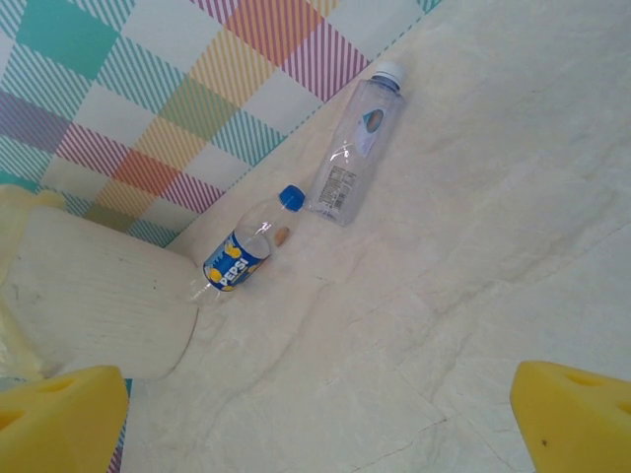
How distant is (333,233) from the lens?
0.453m

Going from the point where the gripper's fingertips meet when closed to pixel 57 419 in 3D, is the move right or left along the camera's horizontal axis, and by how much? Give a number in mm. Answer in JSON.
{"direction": "left", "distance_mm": 48}

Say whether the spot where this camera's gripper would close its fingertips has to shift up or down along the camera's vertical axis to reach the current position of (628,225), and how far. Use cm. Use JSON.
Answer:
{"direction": "up", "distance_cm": 4.3}

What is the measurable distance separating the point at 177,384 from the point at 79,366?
0.144 meters

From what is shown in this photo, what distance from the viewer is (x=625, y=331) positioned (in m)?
0.233

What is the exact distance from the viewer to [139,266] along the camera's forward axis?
593 mm

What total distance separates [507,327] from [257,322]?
311 millimetres

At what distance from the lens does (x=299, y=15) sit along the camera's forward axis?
463 millimetres

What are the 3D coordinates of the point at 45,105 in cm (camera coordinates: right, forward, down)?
(-37.2, 53.8, -18.5)

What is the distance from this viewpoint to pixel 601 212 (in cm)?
26.2

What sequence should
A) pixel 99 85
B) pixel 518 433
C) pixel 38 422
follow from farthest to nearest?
pixel 99 85 → pixel 518 433 → pixel 38 422

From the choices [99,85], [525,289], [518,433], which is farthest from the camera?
[99,85]

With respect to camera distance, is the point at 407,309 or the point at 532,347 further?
the point at 407,309

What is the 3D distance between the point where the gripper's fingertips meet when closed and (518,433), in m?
0.234

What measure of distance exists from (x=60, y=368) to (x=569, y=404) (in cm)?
60.4

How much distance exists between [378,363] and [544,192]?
19.9 centimetres

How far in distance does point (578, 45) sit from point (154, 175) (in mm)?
613

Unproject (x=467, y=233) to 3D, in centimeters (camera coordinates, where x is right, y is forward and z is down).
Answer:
(13.4, 32.9, -0.4)

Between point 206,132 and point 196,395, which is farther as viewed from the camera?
point 206,132

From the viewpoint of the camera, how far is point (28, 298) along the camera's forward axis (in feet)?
1.531

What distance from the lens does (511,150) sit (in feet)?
1.063

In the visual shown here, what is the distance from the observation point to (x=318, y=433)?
14.84 inches

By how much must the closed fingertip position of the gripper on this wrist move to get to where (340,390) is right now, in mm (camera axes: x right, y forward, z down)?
(27, 282, 113)

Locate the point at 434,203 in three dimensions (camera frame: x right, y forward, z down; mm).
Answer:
(116, 363, -32)

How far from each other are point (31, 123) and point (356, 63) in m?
0.477

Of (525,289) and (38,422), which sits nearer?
(38,422)

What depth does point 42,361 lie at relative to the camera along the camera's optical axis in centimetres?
49.2
